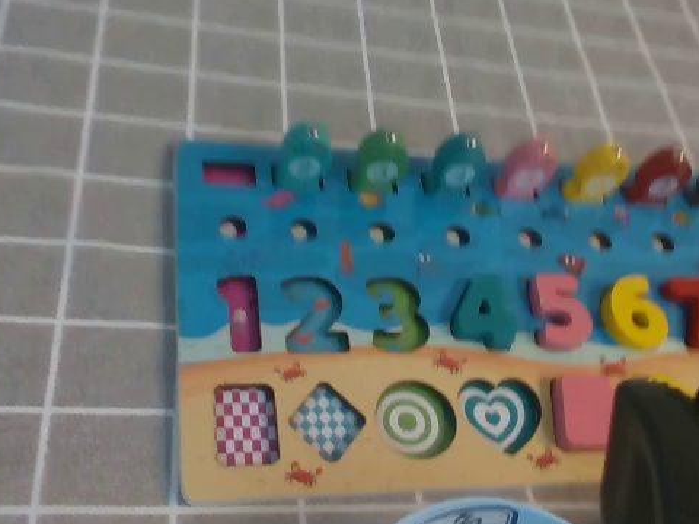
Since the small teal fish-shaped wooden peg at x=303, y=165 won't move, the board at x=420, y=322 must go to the left in the image to meet it.
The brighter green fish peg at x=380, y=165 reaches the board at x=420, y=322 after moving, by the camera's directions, 1.7 cm to the right, 7.3 cm down and 2.1 cm back.
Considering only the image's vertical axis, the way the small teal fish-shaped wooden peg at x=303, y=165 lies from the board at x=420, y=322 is up.
